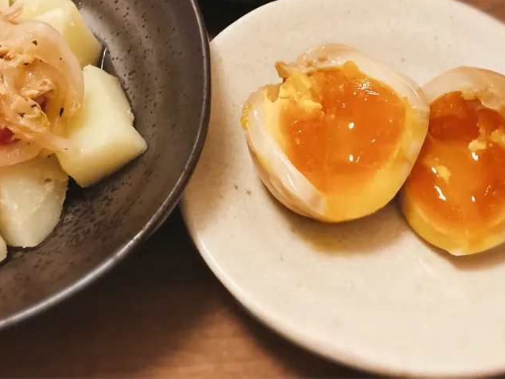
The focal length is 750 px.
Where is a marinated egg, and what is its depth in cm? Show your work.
Pixel: (336, 133)
Endpoints: (252, 158), (428, 106)
Size in pixels = √((428 - 252)² + (158 - 106)²) = 184 px
Actual size ≈ 4.4 cm
Depth = focal length · actual size / size in pixels = 750 · 4.4 / 184 = 17.9 cm
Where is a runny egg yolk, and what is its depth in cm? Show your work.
Pixel: (341, 127)
Endpoints: (300, 73), (372, 176)
Size in pixels = √((372 - 300)² + (176 - 73)²) = 126 px
Actual size ≈ 3.1 cm
Depth = focal length · actual size / size in pixels = 750 · 3.1 / 126 = 18.5 cm
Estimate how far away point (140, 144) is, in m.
0.187
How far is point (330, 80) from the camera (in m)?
0.190
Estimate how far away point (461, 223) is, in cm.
17.7
